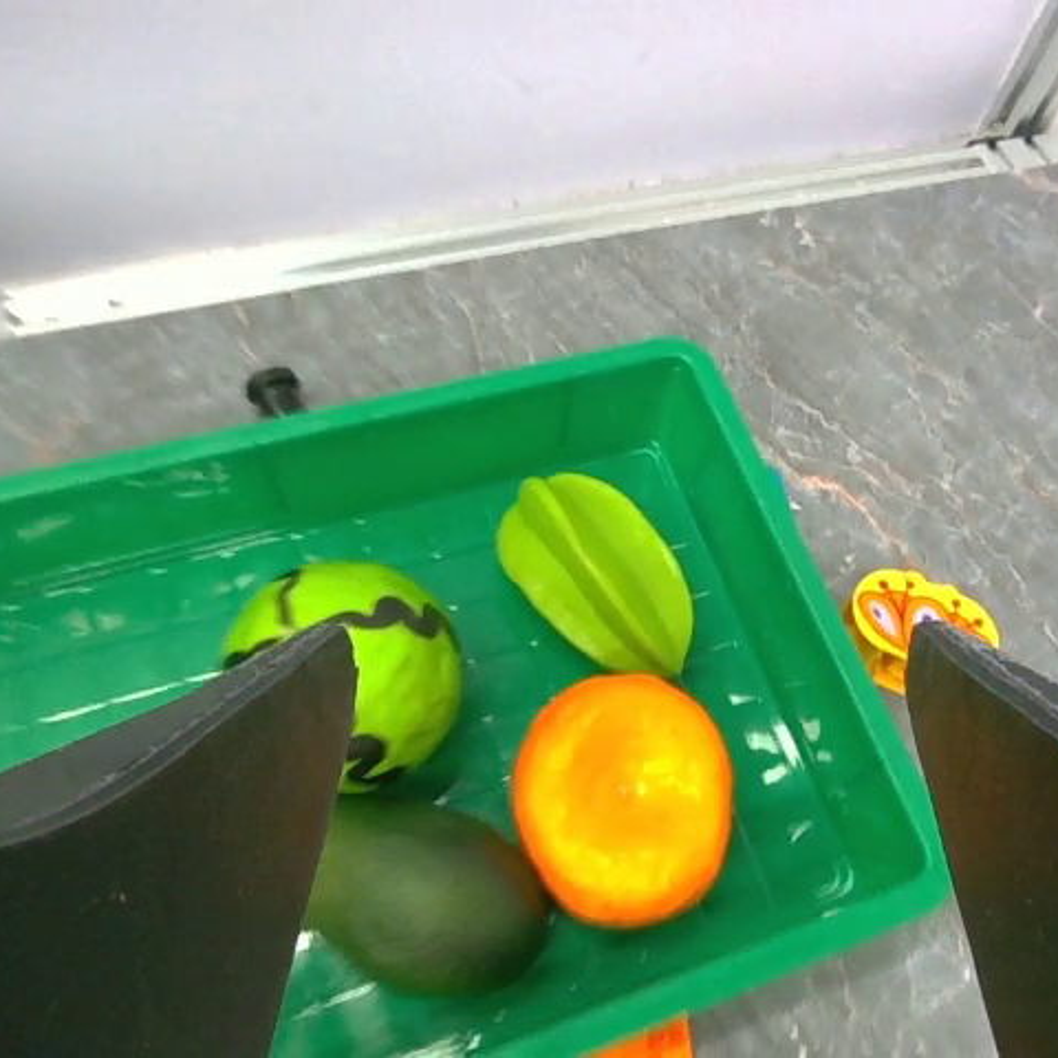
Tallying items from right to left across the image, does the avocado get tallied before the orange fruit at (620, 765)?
no

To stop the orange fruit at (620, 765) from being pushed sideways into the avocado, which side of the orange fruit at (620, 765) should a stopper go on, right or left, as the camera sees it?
left

